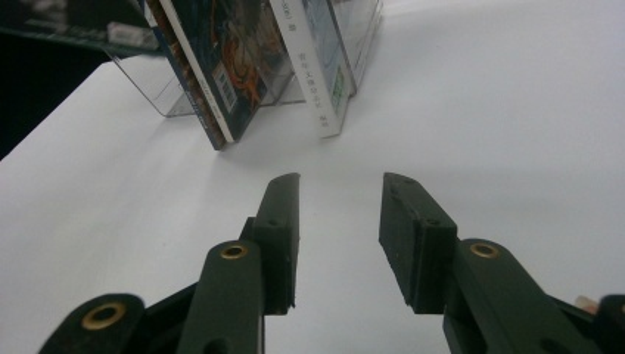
The estimated depth of the point at (297, 40) from the camera is 0.190 m.
The estimated depth of the point at (201, 86) from the camera is 0.239 m.
The estimated depth of the point at (481, 229) from the camera is 0.163 m.
The estimated depth of the point at (546, 260) from the camera is 0.144 m.
The estimated depth of the point at (90, 239) from the camera is 0.277 m.
The estimated depth of the point at (493, 42) from the camera is 0.253 m.
The estimated depth of the point at (87, 230) from the camera is 0.287 m.
The Euclidean distance from the point at (493, 42) to the point at (546, 260) measures 0.186 m.
